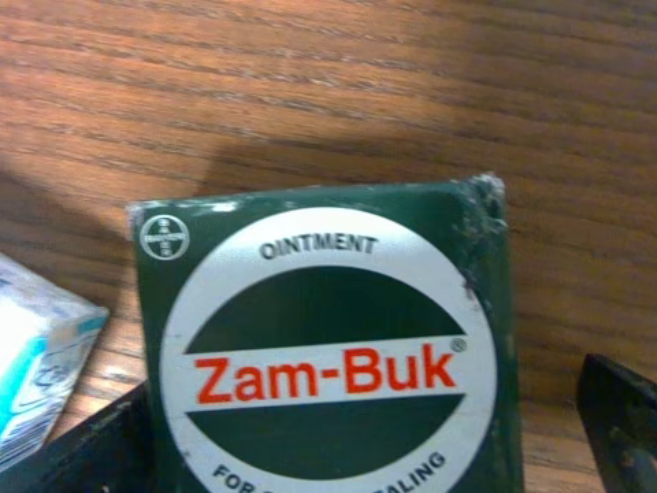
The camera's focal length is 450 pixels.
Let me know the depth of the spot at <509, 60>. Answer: 9.1 cm
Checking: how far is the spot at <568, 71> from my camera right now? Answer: 9.0 cm
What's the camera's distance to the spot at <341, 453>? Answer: 7.2 cm
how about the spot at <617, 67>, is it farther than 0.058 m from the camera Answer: yes
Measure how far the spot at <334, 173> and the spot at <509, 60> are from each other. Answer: 4.4 cm
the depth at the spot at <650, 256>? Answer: 9.1 cm
